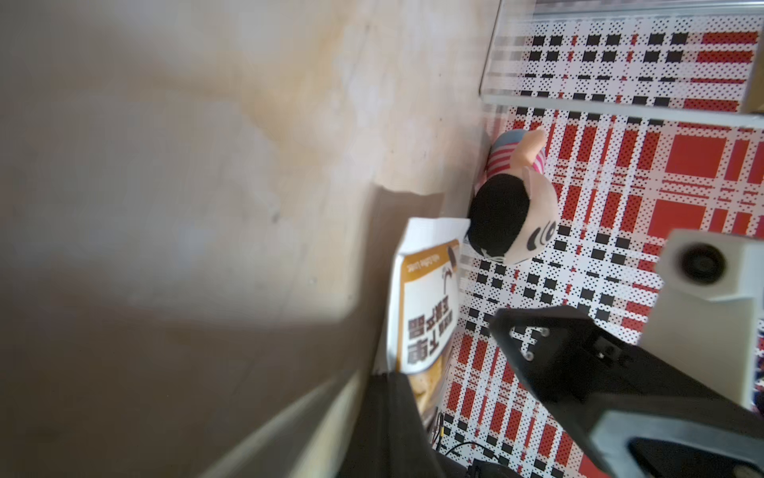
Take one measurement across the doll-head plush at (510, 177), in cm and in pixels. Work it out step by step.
True size ~ 16.4 cm
Opposite edges: (509, 130), (514, 263)
Size in the image = sqrt((514 - 509)**2 + (263 - 130)**2) = 133 px
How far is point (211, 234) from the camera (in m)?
0.041
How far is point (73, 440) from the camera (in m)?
0.032
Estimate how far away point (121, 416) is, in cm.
3.6
